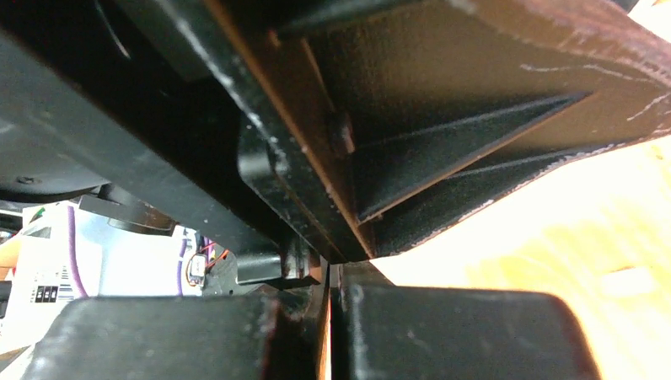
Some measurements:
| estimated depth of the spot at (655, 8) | 8.7 in |
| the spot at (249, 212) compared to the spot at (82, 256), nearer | the spot at (249, 212) |
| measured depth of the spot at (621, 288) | 7.6 in |
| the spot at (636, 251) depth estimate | 7.7 in |
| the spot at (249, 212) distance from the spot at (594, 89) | 2.5 in |
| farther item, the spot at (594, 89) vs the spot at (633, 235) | the spot at (633, 235) |
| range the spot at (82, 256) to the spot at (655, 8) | 27.6 in |
